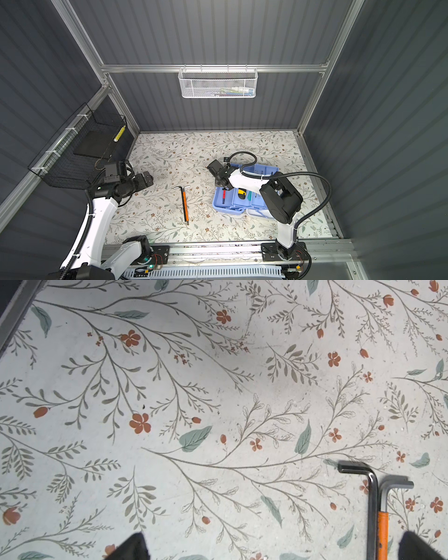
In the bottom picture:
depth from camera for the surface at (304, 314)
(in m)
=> 0.269
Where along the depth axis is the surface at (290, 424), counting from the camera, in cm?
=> 26.1
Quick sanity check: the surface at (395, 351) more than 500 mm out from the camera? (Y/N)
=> N
